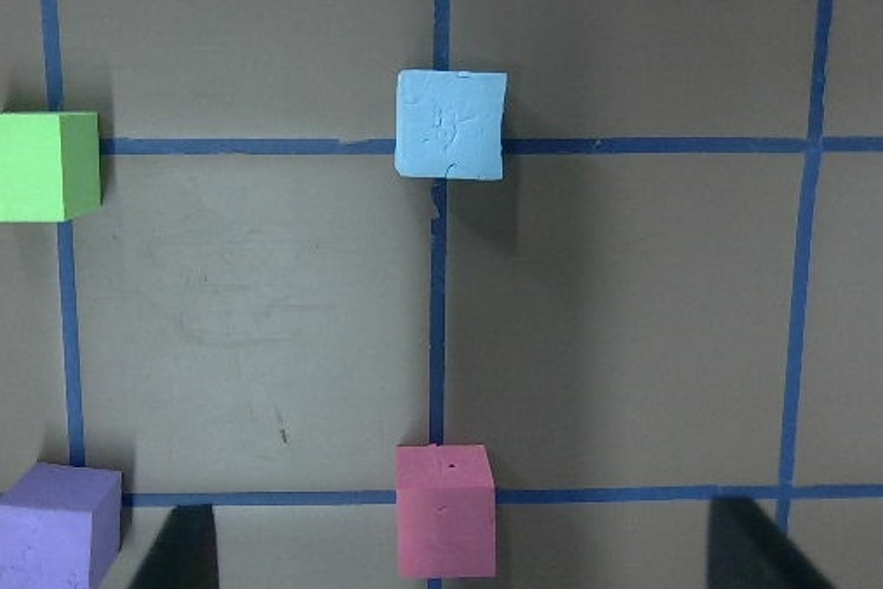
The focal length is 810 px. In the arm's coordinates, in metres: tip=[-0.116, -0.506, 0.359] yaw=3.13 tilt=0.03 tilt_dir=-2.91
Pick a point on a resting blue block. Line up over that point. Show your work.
Resting blue block: at (449, 112)
Where the gripper would land: (403, 258)
Offset right in the image ≈ 0.026 m
Offset up in the image ≈ 0.091 m
Image right, in the arm's axes = (cos(yaw), sin(yaw)) = (cos(3.13), sin(3.13)) = (-1.000, 0.012)
Image up, in the arm's axes = (-sin(yaw), cos(yaw)) = (-0.012, -1.000)
Move = offset right · image right + offset up · image up = 0.026 · (-1.000, 0.012) + 0.091 · (-0.012, -1.000) = (-0.027, -0.091) m
Target = tip + move = (-0.116, -0.506) + (-0.027, -0.091) = (-0.143, -0.597) m
Distance to move = √((-0.027)² + (-0.091)²) = 0.095 m
Lined up before the move (within 0.02 m)? 0.095 ≥ 0.02, so no
